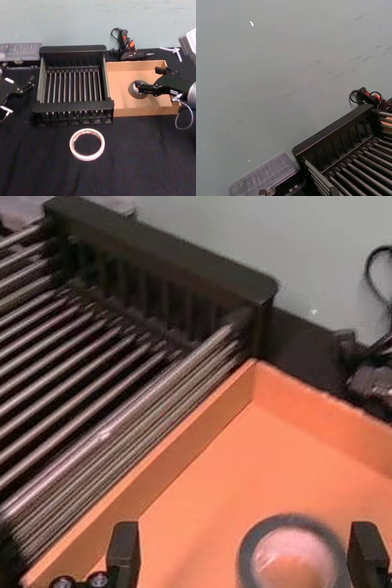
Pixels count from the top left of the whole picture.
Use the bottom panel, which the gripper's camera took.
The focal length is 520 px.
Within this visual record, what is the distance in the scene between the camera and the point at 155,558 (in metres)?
0.30

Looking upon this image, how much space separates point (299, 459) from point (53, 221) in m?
0.27

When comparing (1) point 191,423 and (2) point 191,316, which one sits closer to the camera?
(1) point 191,423

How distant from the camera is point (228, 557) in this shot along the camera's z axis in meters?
0.30

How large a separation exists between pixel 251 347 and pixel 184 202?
18.6 centimetres

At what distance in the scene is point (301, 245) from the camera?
0.41 metres

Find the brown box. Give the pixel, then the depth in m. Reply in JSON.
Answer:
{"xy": [330, 459], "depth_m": 0.349}

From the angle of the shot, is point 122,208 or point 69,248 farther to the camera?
point 122,208

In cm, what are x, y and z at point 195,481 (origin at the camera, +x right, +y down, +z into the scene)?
(0.0, 5.7, 33.8)

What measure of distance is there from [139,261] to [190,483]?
16.8 cm

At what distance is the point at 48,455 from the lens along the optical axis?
13.73 inches

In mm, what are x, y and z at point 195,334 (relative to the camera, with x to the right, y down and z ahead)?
(0, -44, 401)

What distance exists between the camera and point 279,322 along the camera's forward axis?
45.4cm

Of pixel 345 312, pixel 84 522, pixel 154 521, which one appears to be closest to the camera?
pixel 84 522

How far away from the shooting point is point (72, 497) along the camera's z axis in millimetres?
267

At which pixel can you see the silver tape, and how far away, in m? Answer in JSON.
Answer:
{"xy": [293, 570], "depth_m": 0.295}

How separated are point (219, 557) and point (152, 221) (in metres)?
0.34

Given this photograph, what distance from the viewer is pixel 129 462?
29.9 cm

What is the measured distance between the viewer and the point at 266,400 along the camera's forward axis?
0.38 m
